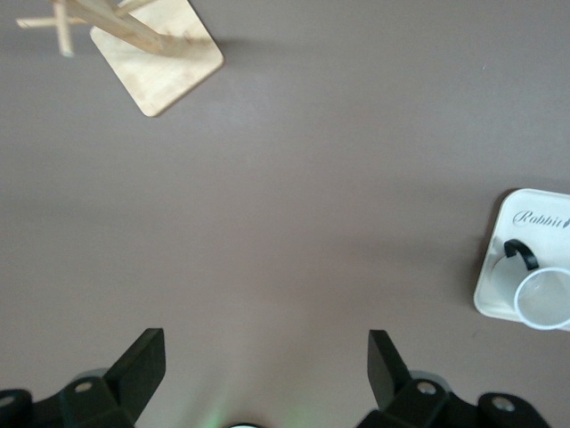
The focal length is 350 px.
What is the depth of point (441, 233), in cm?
57.4
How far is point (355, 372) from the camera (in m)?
0.644
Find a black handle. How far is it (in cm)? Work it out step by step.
Pixel: (513, 245)
Edge pixels: (504, 243), (538, 264)
Size in pixels = √((538 - 504)² + (264 - 243)²) = 40 px
True size ≈ 5.6 cm
Distance = focal length × true size / size in pixels = 350 × 5.6 / 40 = 49.0 cm
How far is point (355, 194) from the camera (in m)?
0.573
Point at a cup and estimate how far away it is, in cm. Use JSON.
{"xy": [537, 292], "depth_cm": 57.9}
